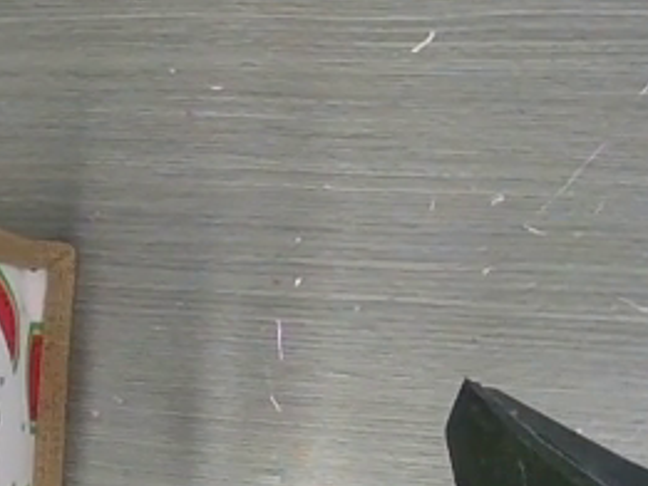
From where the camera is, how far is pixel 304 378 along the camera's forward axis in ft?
1.32

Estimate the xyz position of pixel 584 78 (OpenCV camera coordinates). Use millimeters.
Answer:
(102, -65, 410)

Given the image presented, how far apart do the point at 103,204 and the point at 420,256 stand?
0.450 feet

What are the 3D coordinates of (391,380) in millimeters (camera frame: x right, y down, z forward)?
(26, 56, 401)

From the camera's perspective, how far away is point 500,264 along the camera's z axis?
40.4cm

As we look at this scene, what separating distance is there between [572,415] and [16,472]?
21.7 cm

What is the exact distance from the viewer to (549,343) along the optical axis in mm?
398

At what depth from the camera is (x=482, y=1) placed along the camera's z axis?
0.42 metres

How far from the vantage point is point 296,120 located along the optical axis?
41.7cm

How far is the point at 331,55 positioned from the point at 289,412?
151 millimetres

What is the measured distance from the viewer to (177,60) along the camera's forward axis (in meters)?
0.42

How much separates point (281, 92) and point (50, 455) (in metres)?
0.18

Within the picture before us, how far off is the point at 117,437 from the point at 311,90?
16.9 cm

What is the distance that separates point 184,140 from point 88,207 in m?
0.05

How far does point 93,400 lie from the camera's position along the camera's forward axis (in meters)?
0.41

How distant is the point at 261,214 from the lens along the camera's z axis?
1.357 ft

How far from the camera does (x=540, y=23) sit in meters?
0.41

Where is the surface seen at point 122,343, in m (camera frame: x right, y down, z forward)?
(-0.086, 0.043, 0.411)
